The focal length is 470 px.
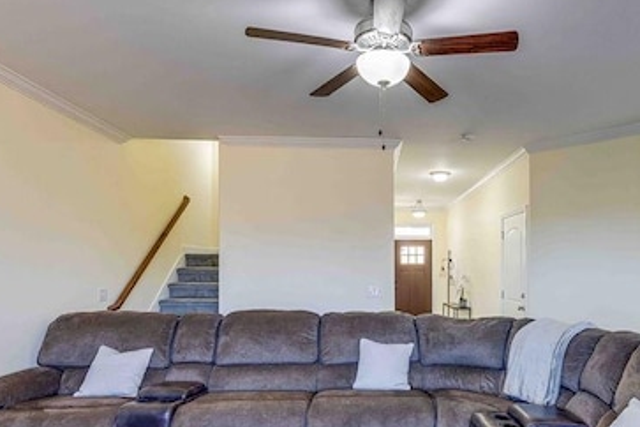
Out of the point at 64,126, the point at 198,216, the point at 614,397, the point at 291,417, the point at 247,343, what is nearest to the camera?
the point at 614,397

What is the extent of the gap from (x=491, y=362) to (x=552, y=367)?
0.62m

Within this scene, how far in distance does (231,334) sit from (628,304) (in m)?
3.68

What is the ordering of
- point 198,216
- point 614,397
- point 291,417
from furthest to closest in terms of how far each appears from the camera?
point 198,216, point 291,417, point 614,397

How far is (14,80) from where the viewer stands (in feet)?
12.5

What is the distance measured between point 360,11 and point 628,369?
2.32 meters

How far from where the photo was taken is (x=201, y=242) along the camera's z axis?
7148mm

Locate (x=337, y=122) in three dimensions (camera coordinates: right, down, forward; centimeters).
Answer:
(20, -81, 444)

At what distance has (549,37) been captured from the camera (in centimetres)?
266

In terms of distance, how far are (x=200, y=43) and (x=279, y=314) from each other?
1.98 m

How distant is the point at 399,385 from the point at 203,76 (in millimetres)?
2575

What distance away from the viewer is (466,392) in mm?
3047

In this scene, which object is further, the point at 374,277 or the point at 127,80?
the point at 374,277

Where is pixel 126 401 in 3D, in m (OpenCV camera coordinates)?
(-1.26, 1.27, 3.24)

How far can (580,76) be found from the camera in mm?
3152

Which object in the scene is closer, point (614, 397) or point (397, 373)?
point (614, 397)

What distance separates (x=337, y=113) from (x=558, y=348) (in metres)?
2.64

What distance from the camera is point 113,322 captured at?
3818 mm

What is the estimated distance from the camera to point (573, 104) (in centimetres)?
367

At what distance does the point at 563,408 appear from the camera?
7.92 feet

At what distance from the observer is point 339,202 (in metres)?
4.94

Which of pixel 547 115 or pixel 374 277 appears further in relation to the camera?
pixel 374 277

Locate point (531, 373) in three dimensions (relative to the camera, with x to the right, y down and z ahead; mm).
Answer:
(1362, 1026, 2709)
